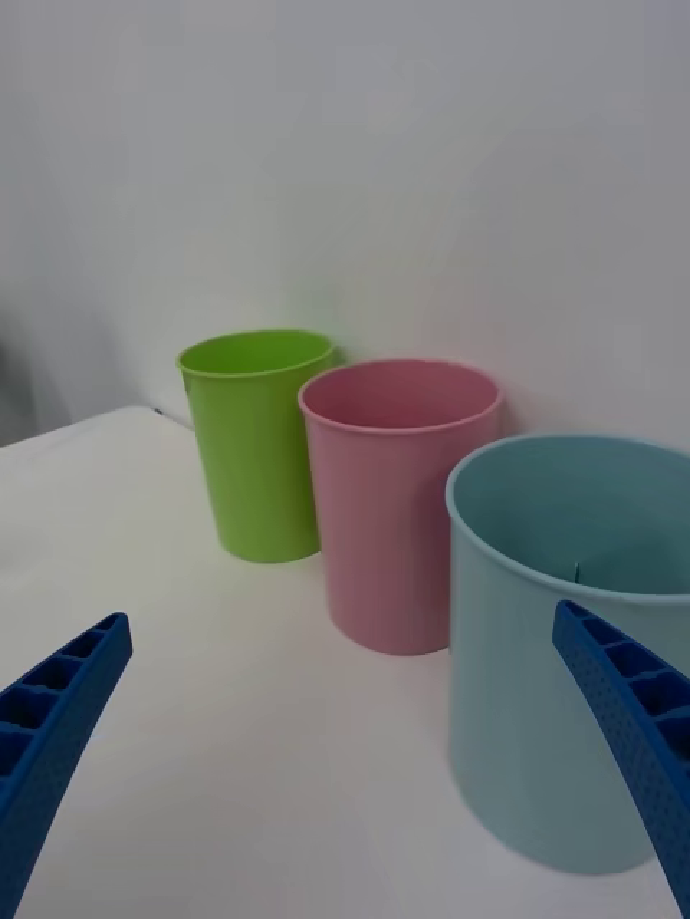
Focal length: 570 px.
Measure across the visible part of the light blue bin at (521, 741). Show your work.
Physical size ≈ 26.3 cm
Edges: (567, 435), (567, 869)
Size in the image = 869 - 435 = 434 px
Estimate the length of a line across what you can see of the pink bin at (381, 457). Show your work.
Physical size ≈ 26.3 cm
Edges: (395, 359), (437, 648)
Size in the image = √((437 - 395)² + (648 - 359)²) = 292 px
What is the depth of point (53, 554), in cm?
67.3
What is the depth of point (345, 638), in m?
0.522
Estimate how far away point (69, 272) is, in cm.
111.3
